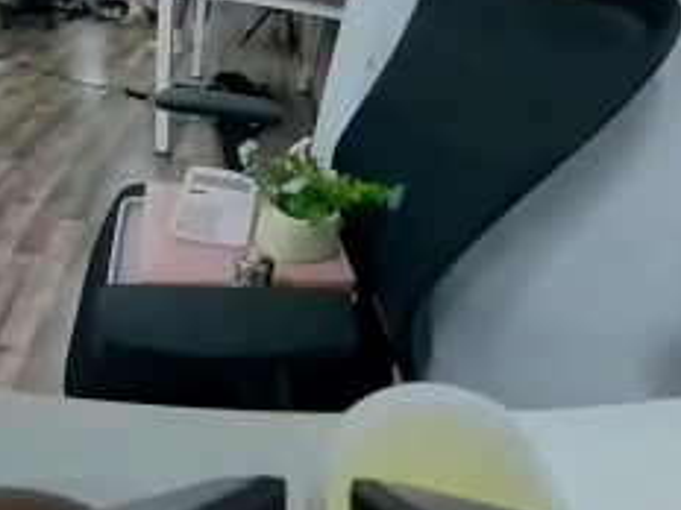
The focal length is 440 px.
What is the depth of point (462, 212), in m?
0.500
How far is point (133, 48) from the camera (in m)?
2.927
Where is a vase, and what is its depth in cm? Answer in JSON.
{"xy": [295, 241], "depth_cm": 64.4}
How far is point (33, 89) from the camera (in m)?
2.138
